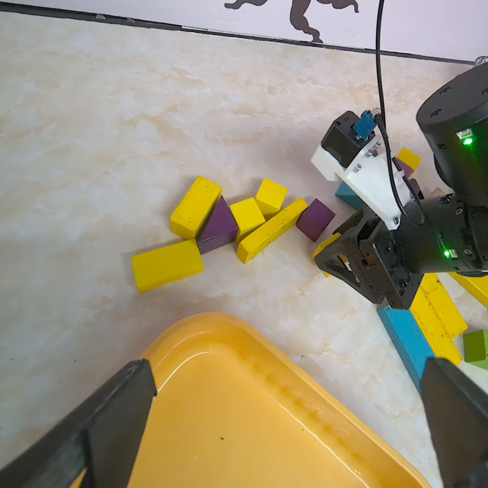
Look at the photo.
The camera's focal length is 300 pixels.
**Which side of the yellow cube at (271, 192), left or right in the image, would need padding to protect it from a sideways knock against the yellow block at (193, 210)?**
Left.

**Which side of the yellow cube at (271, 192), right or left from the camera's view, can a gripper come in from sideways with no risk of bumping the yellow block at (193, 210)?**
Right.

